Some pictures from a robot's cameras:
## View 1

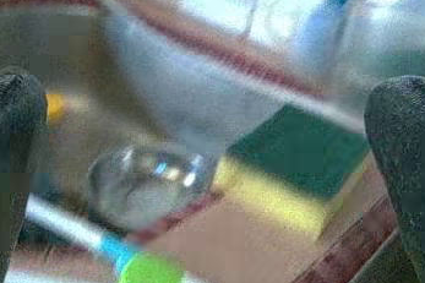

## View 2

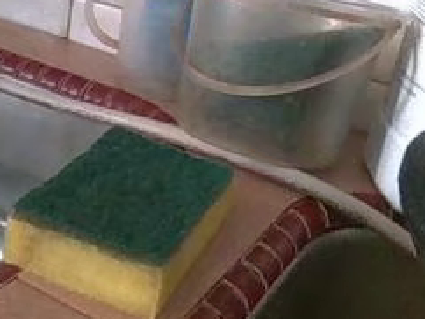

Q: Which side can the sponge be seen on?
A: left
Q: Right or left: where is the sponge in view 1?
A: right
